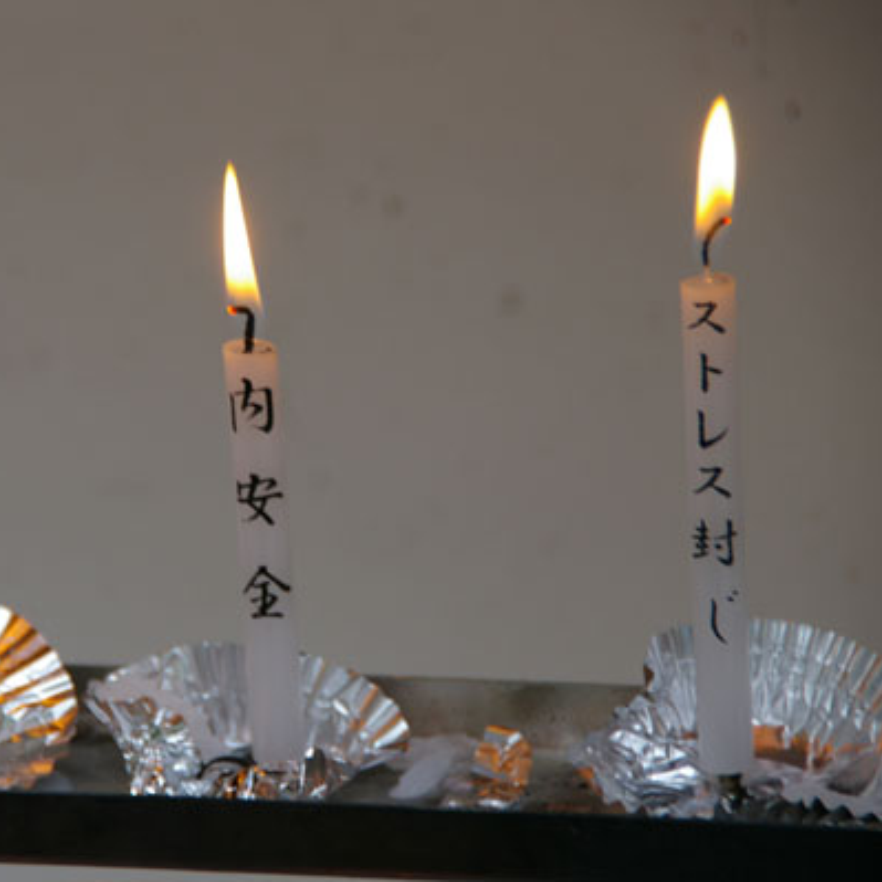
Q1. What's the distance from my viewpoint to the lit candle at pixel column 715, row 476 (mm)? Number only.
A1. 457

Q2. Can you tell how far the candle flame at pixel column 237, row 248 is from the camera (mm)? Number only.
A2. 477

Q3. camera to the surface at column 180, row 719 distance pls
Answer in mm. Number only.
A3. 496

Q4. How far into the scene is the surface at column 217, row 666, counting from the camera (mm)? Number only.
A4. 527

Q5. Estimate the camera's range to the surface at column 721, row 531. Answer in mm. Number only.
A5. 459

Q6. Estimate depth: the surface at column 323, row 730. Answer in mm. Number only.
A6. 511

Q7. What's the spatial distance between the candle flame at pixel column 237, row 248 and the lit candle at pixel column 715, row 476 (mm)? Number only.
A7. 102

